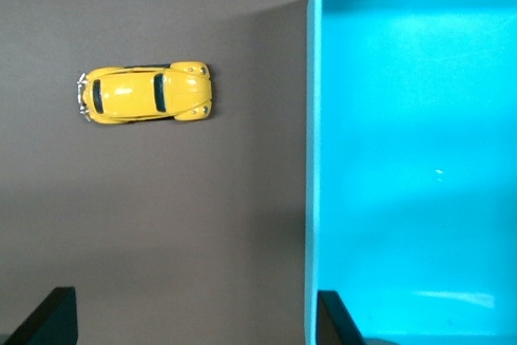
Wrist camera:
If the wrist camera were remounted upside down, on which side of the gripper would the car show up in its photos, right or left?
Answer:
right
To get the empty bin at pixel (x=436, y=160) out of the picture by the shortest sideways route, do I slide it left or right?
Answer:
right
